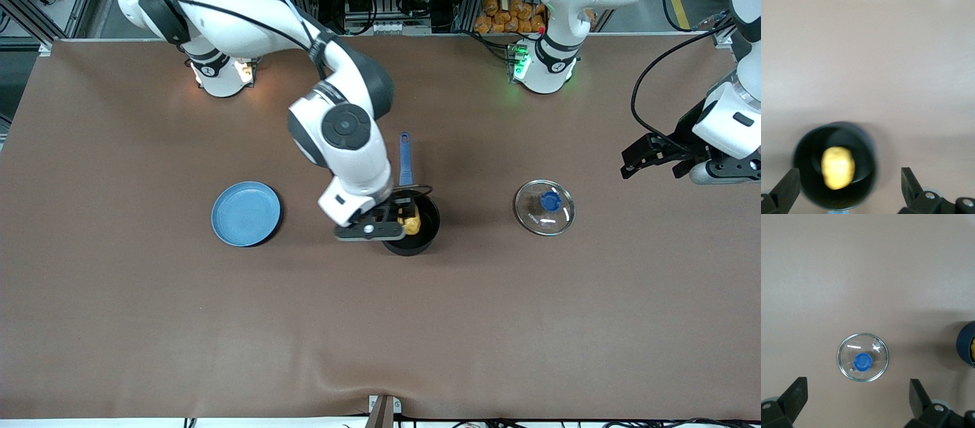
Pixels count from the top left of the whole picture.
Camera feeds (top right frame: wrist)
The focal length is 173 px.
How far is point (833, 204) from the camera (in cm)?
33.9
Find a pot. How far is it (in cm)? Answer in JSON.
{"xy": [807, 173], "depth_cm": 37.0}
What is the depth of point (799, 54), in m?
0.407
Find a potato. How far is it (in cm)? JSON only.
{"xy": [837, 167], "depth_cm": 34.7}
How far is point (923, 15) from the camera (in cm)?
37.0
